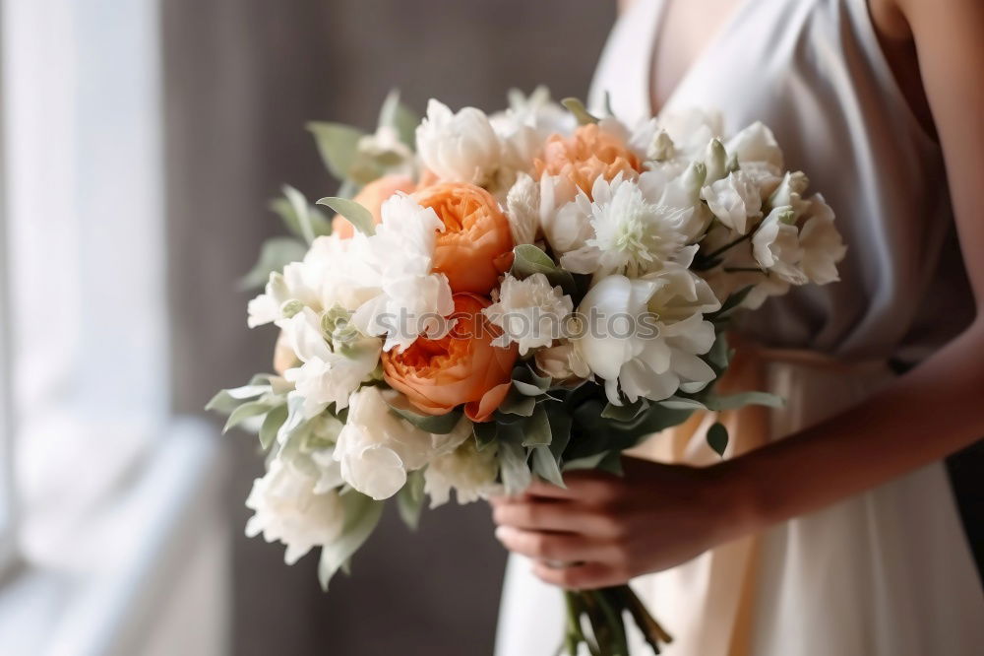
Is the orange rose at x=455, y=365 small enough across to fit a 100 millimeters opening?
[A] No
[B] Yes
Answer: B
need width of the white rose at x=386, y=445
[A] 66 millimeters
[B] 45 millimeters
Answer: A
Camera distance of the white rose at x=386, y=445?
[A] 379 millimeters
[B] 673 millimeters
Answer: B
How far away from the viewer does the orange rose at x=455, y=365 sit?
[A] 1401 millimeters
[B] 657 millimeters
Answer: B
